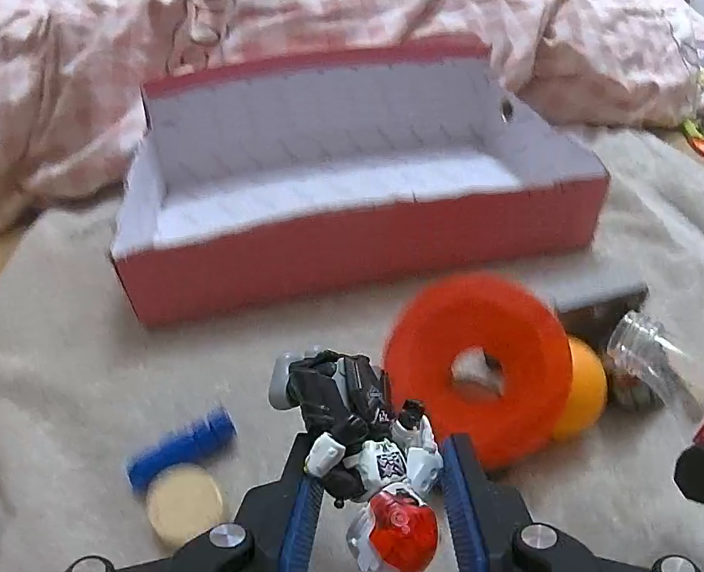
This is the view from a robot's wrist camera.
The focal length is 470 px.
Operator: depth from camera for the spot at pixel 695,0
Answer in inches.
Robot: 61.4 inches
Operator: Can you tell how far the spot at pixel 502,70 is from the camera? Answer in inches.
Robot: 15.7 inches
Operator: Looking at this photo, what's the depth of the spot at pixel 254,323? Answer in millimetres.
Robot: 238 millimetres
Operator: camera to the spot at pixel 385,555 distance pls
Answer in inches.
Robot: 3.5 inches
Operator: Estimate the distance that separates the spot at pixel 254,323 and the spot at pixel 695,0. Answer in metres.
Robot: 2.642 metres
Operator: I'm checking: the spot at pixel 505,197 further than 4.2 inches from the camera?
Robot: yep
